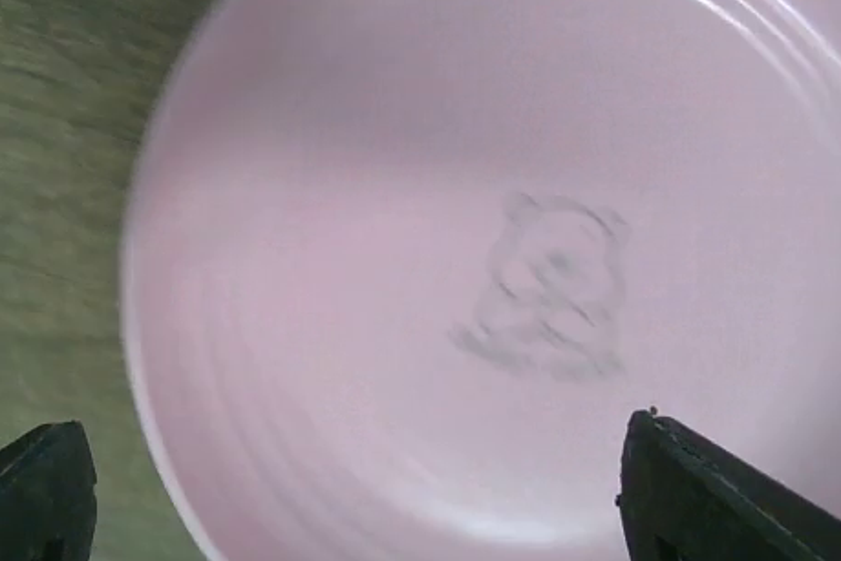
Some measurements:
The gripper needs to line up with the pink plate at pixel <547, 232>; what side-to-side move does that take? Give it in cm. Reply in plain English.
Probably 4.7 cm right.

Ignoring left-right and up-down, how far ahead of the fingers along the tool axis is the pink plate at pixel <547, 232>? Give it in cm. Reply in plain English.
Approximately 8.6 cm.

